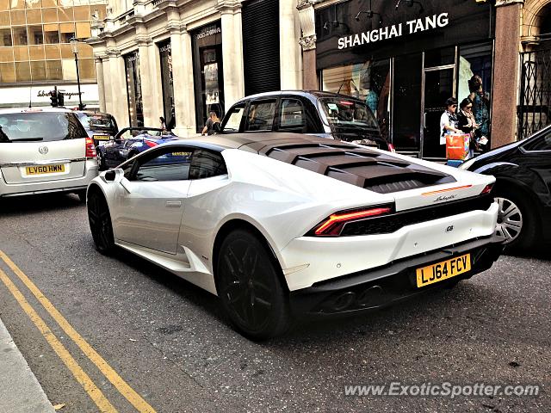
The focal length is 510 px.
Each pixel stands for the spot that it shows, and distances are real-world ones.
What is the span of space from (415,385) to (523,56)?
391 inches

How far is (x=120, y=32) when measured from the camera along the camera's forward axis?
3278cm

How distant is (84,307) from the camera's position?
13.9 feet

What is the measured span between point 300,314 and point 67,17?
6218 centimetres

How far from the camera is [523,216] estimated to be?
211 inches

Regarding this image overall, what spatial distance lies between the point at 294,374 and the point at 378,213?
109cm

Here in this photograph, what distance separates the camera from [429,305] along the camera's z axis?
4.04 meters

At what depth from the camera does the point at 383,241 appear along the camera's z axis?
3.08 meters

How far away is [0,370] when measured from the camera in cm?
303

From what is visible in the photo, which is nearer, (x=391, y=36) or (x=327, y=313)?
(x=327, y=313)

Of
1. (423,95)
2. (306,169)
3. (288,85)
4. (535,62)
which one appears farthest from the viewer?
(288,85)

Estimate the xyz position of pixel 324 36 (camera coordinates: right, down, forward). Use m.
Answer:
(1.53, -5.33, 16.06)

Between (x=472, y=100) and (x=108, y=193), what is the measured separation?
9259 mm

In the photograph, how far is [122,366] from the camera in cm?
321

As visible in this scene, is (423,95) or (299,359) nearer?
(299,359)

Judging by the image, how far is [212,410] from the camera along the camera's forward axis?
8.81 feet

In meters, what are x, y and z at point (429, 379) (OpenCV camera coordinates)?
(0.88, 0.99, 2.94)

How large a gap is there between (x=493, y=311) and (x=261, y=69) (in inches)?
666

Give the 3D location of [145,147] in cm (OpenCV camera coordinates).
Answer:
(-338, -153, 1326)

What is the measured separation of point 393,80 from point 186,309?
444 inches

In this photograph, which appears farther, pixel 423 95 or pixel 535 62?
pixel 423 95

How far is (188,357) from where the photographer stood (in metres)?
3.31

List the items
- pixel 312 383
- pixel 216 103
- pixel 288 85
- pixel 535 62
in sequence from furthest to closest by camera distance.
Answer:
pixel 216 103 > pixel 288 85 > pixel 535 62 > pixel 312 383
